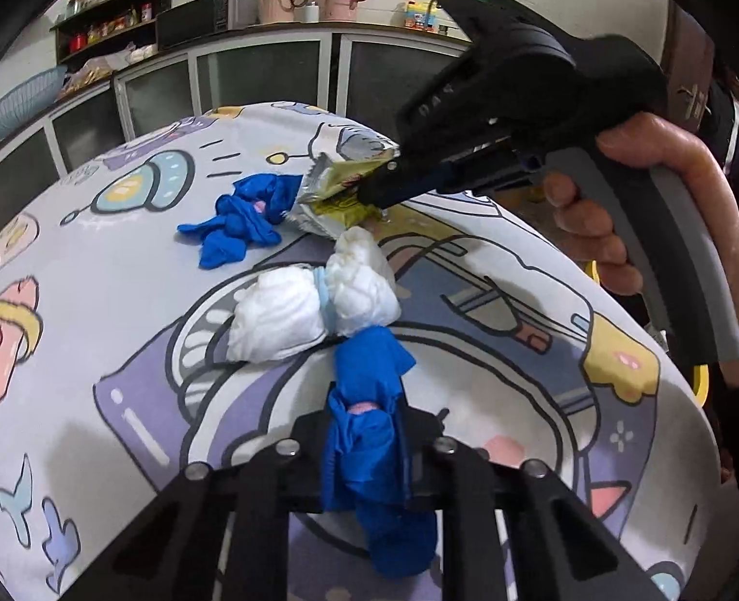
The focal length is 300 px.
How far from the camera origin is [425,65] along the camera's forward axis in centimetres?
84.1

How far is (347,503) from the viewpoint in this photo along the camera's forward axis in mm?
84

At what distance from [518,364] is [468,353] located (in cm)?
3.0

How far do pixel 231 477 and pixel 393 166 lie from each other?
16.0cm

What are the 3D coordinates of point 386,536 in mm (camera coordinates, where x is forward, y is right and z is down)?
(73, 6, 75)

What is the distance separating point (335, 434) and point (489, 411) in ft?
0.248

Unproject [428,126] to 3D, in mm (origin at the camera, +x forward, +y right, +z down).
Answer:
(110, 25, -74)

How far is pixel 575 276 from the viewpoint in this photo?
20.1 cm

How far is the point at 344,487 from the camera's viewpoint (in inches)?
3.30

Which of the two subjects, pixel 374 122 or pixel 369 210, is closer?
pixel 369 210

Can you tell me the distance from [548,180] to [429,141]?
0.182 ft

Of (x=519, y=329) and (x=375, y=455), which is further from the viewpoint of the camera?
(x=519, y=329)

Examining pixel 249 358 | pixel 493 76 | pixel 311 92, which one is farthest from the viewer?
pixel 311 92

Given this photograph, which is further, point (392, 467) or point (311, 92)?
point (311, 92)

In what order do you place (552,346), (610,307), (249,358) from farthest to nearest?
1. (610,307)
2. (552,346)
3. (249,358)

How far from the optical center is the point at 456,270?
0.182 metres

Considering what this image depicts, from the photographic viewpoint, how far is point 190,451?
0.094 metres

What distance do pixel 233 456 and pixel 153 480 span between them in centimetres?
4.0

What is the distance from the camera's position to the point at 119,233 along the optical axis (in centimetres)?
17.4

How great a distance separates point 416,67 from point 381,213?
104.8 cm

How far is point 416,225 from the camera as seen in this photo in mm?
206

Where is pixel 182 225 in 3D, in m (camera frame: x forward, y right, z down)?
(0.174, -0.130, -0.055)

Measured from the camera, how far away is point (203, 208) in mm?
200
